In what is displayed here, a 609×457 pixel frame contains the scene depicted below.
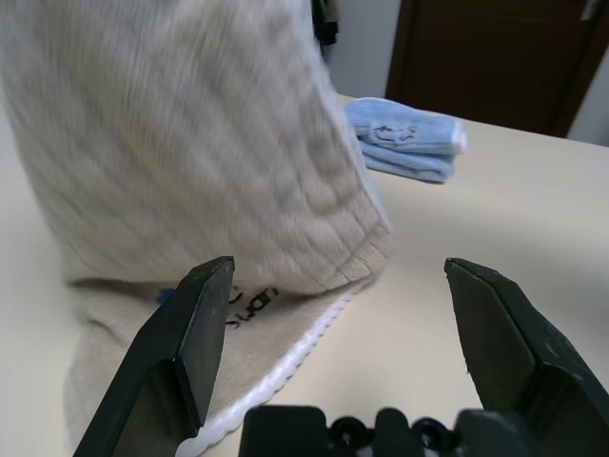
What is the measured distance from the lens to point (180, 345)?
0.259 feet

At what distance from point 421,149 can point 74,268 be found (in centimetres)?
34.6

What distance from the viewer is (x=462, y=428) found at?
6.1 centimetres

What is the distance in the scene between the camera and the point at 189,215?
18.9 cm

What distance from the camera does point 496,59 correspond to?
5.647 ft

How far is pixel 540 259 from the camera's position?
1.021 ft

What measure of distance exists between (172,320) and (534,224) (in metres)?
0.374

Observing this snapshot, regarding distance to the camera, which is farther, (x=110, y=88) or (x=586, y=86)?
(x=586, y=86)

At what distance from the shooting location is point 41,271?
0.855ft

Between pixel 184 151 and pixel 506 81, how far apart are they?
78.28 inches

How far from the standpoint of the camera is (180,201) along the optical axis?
7.23 inches

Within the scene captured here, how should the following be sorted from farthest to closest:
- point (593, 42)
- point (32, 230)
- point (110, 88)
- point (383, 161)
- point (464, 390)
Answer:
point (593, 42), point (383, 161), point (32, 230), point (464, 390), point (110, 88)

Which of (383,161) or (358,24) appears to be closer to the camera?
(383,161)

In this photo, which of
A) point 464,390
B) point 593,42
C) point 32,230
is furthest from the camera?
point 593,42

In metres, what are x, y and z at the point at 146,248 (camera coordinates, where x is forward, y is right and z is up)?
(0.198, -0.084, -0.008)

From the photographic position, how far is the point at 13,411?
0.178 m

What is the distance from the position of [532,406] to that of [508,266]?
0.825ft

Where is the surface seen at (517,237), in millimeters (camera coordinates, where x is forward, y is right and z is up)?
(337, 192, -3)

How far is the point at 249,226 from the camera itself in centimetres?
20.0

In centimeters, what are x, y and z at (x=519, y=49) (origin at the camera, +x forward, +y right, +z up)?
(166.4, 96.1, 82.8)

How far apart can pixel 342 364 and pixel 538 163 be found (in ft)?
1.426

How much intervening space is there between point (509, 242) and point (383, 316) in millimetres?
163

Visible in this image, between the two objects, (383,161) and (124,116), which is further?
(383,161)
